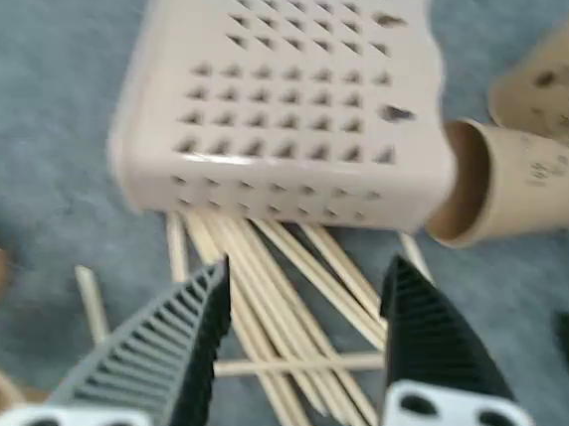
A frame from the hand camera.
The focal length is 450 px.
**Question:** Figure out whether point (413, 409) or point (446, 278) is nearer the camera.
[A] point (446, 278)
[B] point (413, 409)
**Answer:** [B]

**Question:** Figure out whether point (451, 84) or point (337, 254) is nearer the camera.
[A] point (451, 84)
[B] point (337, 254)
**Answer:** [B]

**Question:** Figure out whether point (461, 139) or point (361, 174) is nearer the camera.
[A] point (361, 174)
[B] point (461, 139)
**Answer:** [A]

